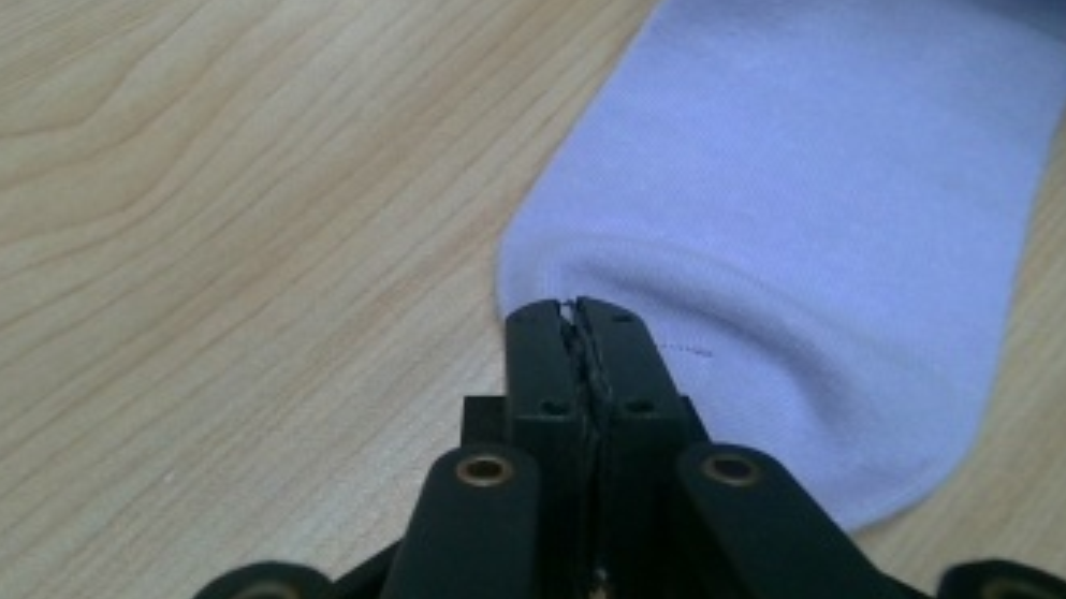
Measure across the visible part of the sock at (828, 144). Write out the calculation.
Actual span ≈ 8.3 cm
Edge pixels: (645, 29), (1015, 263)
Span in the image = √((1015 − 645)² + (263 − 29)²) = 438 px
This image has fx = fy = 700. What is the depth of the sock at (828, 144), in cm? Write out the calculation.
Distance from the camera = focal length × actual span ÷ span in the image = 700 × 8.3 ÷ 438 = 13.3 cm
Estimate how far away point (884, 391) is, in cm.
11.2
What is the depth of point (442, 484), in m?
0.068
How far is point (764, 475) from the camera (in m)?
0.069
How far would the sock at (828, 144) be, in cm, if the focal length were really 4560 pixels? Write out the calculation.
Distance from the camera = focal length × actual span ÷ span in the image = 4560 × 8.3 ÷ 438 = 86.4 cm
